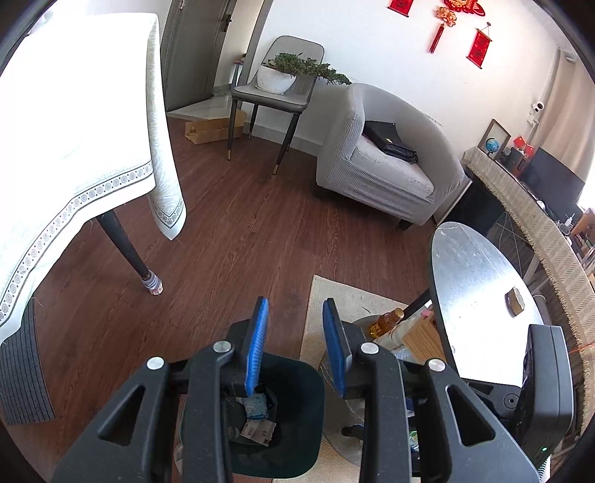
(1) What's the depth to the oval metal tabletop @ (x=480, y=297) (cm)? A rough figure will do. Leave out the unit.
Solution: 25
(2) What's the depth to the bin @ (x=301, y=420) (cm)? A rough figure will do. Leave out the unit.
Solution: 36
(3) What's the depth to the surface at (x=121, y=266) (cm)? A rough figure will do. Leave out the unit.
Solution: 63
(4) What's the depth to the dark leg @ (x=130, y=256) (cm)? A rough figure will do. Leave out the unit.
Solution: 46
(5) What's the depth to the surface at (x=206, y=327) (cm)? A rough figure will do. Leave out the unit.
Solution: 61
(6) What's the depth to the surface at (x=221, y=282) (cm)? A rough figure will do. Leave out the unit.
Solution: 73
